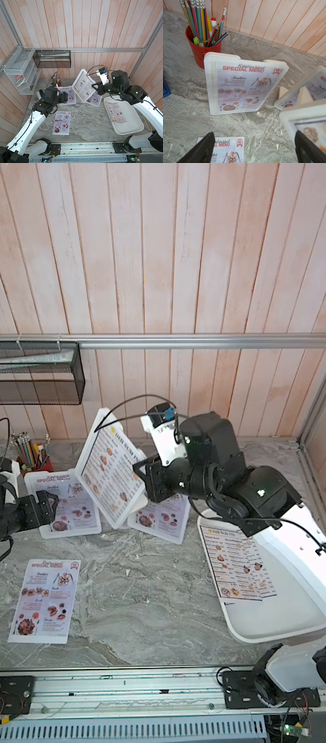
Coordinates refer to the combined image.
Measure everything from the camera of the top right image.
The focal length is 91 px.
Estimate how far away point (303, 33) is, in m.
0.52
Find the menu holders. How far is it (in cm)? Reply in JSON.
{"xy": [243, 87], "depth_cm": 21.7}
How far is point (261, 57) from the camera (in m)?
0.46
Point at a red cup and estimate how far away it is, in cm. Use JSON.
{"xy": [199, 53], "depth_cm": 26.6}
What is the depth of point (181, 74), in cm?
30.9
